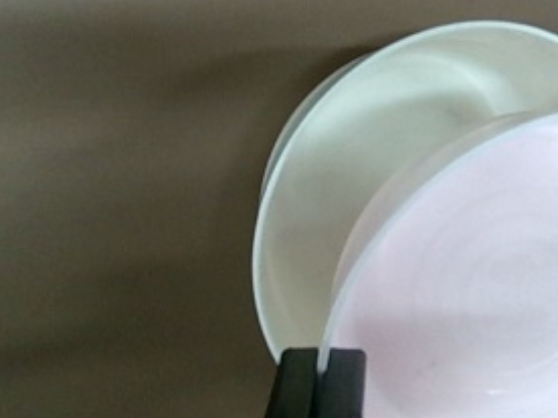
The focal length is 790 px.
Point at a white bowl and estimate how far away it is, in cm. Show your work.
Position in the image: (415, 95)
Opposite edges: (252, 266), (547, 33)
Apparent span = √((547 − 252)² + (266 − 33)²) = 376 px
True span ≈ 11.6 cm
Distance = focal length × true span / apparent span = 790 × 11.6 / 376 = 24.4 cm
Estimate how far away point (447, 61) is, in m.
0.244
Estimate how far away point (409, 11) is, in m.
0.240
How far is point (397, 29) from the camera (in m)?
0.240
